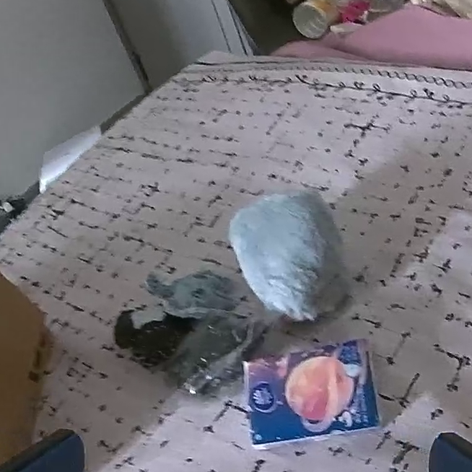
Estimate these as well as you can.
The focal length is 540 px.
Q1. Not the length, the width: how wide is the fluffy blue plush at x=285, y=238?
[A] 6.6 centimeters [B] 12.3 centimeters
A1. A

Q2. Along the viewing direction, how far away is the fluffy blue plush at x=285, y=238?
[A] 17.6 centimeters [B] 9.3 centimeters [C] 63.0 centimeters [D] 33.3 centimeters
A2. D

